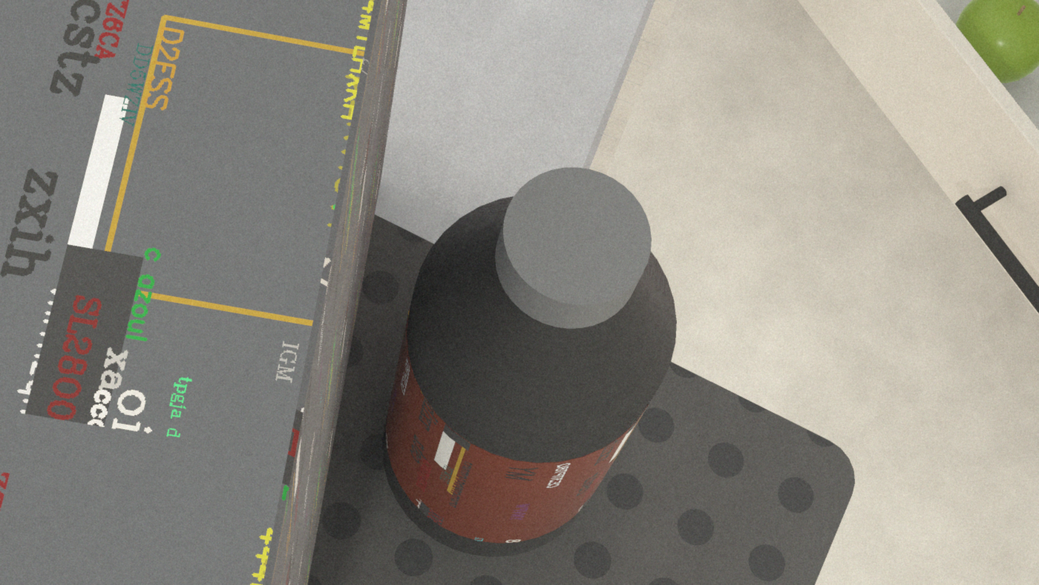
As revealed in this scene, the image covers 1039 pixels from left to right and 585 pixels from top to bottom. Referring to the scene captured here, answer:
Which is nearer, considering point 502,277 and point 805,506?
point 502,277

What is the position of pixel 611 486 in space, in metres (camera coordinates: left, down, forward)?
(-0.025, 0.053, 0.499)

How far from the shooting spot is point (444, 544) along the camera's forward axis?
1.594 ft

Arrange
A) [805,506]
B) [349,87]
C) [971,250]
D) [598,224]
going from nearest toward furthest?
[349,87], [598,224], [805,506], [971,250]

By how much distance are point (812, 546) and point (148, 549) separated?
0.328m

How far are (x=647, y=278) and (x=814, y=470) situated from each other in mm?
137

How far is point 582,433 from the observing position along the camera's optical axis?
0.395 m

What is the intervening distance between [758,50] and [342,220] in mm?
1348

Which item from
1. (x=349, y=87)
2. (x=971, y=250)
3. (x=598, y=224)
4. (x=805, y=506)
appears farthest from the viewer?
(x=971, y=250)

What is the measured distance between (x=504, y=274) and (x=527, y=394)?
31 mm

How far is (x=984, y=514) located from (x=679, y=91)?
1.375 ft

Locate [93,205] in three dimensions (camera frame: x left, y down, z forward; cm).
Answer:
(4.9, -1.0, 21.1)

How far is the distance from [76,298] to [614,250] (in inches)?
6.82

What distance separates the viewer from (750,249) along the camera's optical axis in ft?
4.824

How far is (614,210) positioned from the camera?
14.52 inches

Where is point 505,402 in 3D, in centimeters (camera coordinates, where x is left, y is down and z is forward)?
(0.3, 2.3, 38.9)

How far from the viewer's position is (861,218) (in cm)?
149.5

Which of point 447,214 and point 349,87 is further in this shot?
point 447,214

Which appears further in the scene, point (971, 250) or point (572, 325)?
point (971, 250)

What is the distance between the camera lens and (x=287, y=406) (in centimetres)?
20.5

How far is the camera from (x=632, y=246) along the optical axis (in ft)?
1.202

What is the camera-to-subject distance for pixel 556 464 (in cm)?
41.0

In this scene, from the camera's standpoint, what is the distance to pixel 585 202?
0.369m
